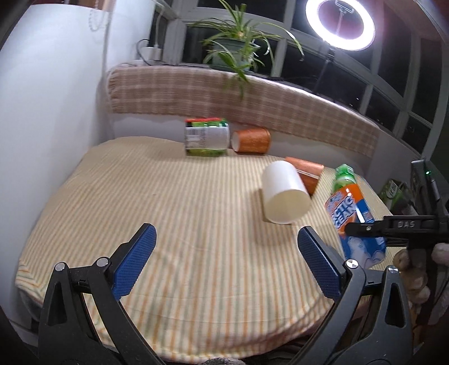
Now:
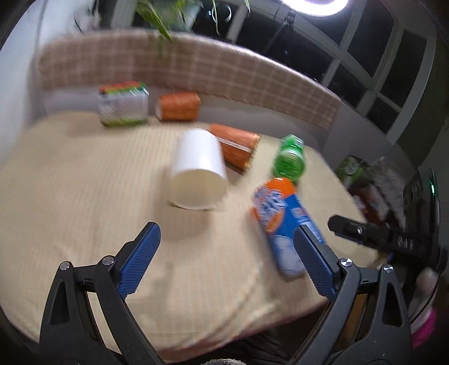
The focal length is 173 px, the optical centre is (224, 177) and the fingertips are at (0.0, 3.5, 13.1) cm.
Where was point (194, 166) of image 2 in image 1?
[290, 187]
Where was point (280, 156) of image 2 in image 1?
[336, 183]
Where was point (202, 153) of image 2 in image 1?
[291, 178]
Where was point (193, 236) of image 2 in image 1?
[284, 243]
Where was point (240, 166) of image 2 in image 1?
[310, 191]
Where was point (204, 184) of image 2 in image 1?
[295, 202]
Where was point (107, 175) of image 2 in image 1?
[203, 195]
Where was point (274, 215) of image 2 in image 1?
[347, 219]
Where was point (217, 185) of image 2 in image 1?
[304, 203]
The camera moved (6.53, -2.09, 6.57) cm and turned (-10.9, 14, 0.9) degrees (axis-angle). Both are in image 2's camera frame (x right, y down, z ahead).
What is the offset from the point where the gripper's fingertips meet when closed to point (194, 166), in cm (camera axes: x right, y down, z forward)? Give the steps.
Same point in image 1: (290, 187)
Lens distortion: too large to triangulate
Depth ≈ 18.0 cm
Right of the camera = (x − centre x) × depth / focal length = (194 − 224) × 18.0 / 173 = -3.1 cm
Down from the camera = (y − centre y) × depth / focal length = (166 − 177) × 18.0 / 173 = -1.1 cm
Offset = (right, down, depth) − fingertips = (-3.1, -1.1, 18.0) − (0.0, 3.5, 13.1) = (-3.1, -4.6, 4.9) cm
Would closing now pinch that exact spot? no
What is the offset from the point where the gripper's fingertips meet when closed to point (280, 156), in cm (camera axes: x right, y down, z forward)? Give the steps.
Same point in image 1: (336, 183)
Lens distortion: too large to triangulate
Depth ≈ 31.3 cm
Right of the camera ≈ 10.5 cm
Down from the camera ≈ -4.0 cm
Offset = (right, down, depth) − fingertips = (10.5, -4.0, 31.3) − (0.0, 3.5, 13.1) = (10.5, -7.5, 18.2) cm
Would closing now pinch that exact spot? no
